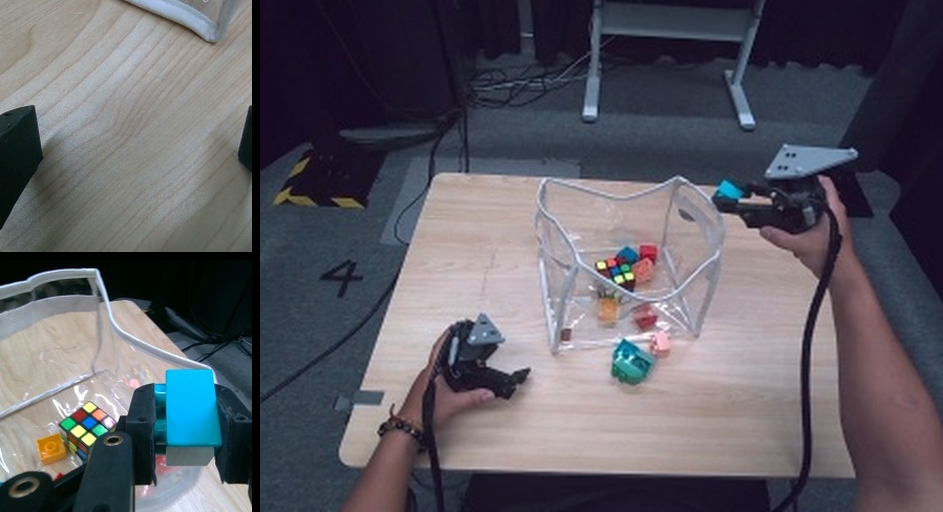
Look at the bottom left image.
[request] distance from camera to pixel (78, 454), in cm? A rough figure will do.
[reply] 33 centimeters
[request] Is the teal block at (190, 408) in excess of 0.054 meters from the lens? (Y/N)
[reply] Y
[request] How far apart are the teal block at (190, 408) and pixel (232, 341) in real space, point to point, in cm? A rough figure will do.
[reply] 192 centimeters
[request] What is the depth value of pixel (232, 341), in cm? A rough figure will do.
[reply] 177 centimeters
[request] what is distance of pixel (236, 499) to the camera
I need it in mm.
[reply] 321 millimeters
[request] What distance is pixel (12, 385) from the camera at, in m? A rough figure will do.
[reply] 0.42 meters
